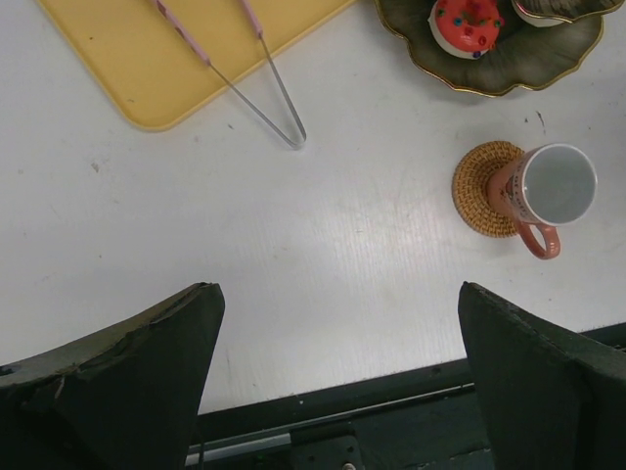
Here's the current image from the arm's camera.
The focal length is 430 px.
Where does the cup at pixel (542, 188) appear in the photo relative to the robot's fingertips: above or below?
above
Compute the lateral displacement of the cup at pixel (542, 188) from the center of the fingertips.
18.3 cm right
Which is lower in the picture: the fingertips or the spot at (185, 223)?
the fingertips
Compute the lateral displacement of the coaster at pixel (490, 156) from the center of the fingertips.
15.2 cm right
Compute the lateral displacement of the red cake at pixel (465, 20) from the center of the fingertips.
11.4 cm right
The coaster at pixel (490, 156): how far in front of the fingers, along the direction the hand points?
26.3 cm
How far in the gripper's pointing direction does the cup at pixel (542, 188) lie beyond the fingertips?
20.1 cm
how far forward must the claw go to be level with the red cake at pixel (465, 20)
32.7 cm
